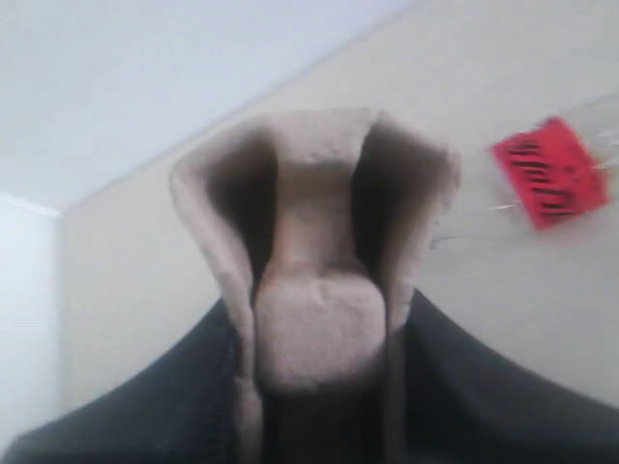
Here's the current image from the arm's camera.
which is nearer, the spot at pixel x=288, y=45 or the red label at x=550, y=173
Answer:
Going with the red label at x=550, y=173.
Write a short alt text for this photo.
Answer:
Blurry close-up of a gripper over a pale surface
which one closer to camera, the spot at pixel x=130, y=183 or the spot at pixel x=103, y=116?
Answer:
The spot at pixel x=103, y=116 is closer.
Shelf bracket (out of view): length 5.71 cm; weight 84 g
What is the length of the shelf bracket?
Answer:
The shelf bracket is 5.71 cm long.
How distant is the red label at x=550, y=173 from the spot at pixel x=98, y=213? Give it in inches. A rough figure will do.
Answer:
About 19 inches apart.
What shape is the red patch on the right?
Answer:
It is roughly square, with a slight tilt.
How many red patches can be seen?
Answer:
There is one red patch.
